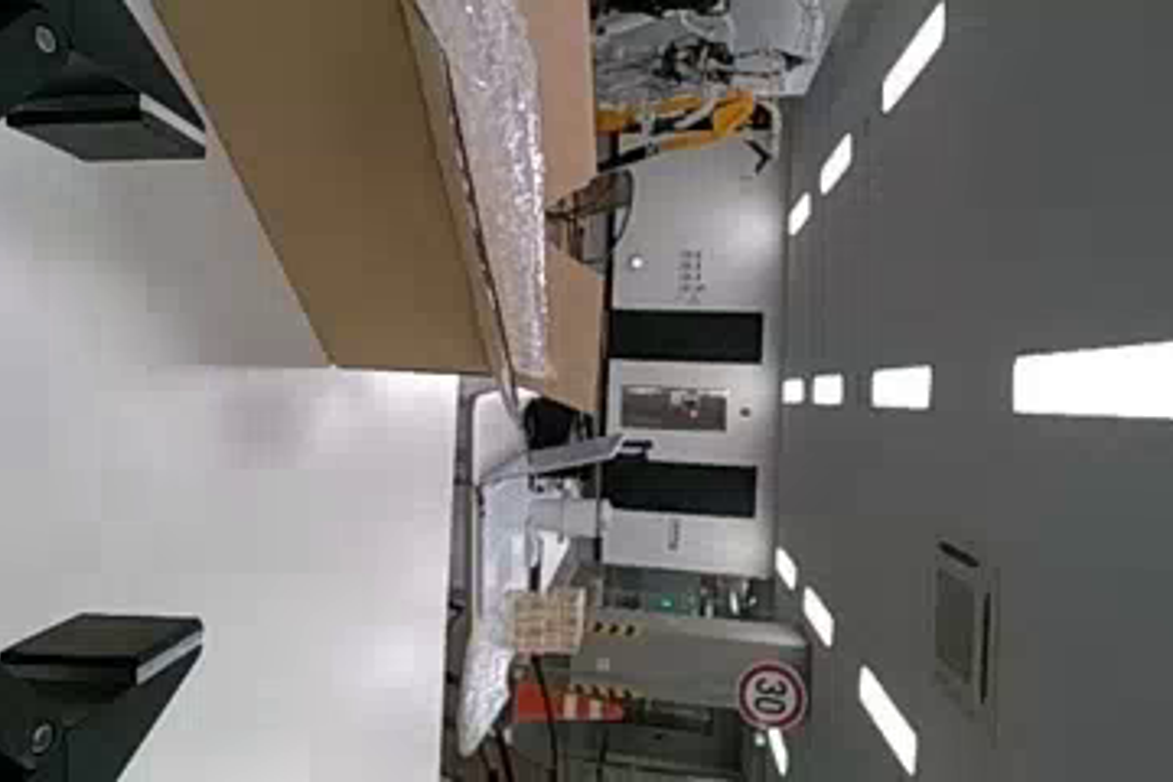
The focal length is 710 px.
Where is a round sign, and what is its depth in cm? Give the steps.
Position in the image: (773, 695)
Opposite edges: (741, 695), (806, 695)
Apparent size = 806 − 741 = 65 px
True size ≈ 42.6 cm
Depth = focal length × true size ÷ apparent size = 710 × 42.6 ÷ 65 = 465.3 cm
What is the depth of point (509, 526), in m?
1.449
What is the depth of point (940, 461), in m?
4.460
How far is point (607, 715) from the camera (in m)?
4.829
